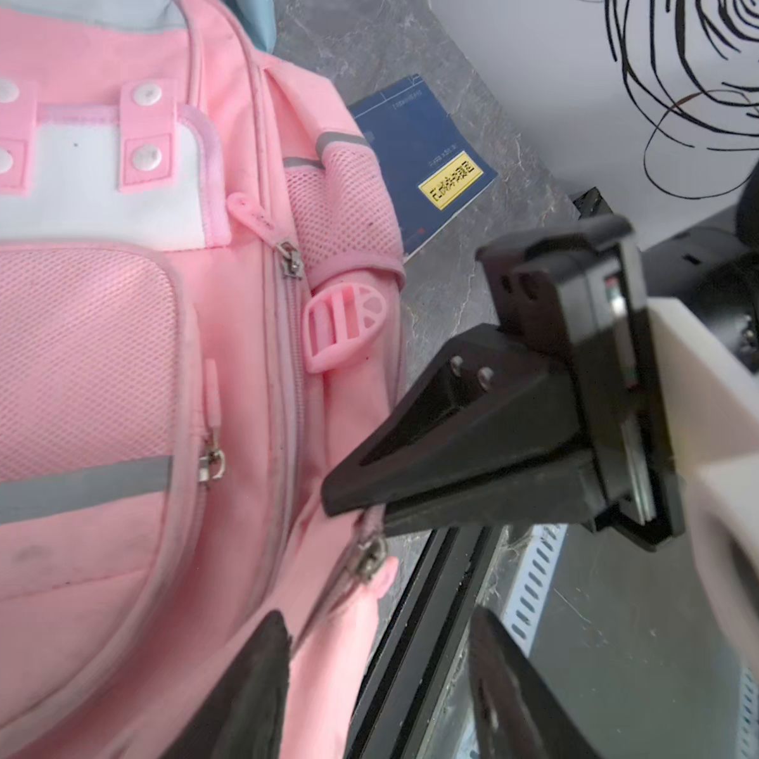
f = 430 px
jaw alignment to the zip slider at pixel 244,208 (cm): 6 left, then 7 up
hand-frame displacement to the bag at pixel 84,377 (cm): 9 left, then 3 up, then 6 forward
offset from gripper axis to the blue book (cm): 6 right, then 8 up
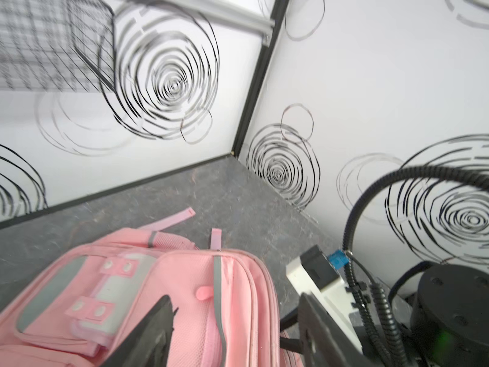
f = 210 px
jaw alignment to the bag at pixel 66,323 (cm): 21 left, then 17 down
